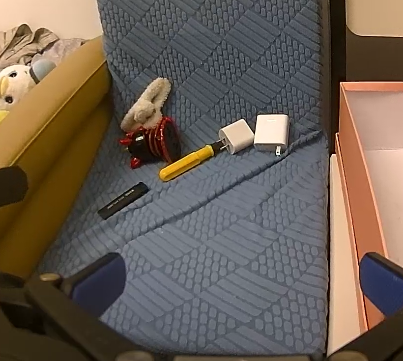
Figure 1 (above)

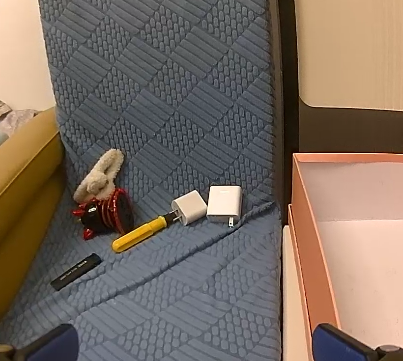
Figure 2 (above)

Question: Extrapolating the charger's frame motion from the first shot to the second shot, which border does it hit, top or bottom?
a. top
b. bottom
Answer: b.

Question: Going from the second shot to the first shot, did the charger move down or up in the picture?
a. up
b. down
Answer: a.

